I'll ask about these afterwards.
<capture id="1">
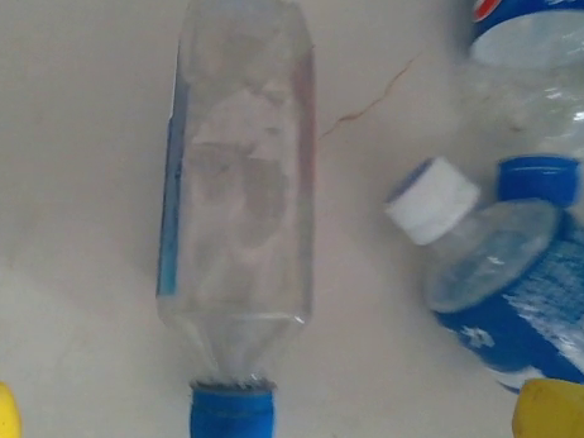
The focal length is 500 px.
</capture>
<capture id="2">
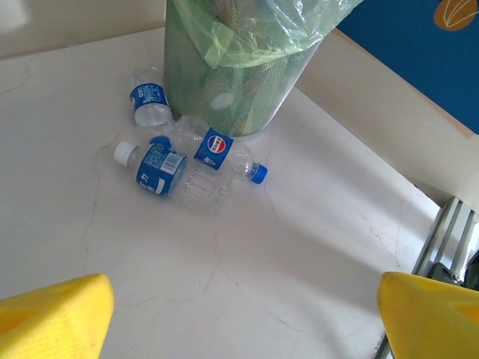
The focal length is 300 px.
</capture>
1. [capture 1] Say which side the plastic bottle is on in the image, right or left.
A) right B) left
A) right
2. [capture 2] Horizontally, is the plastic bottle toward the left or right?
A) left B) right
A) left
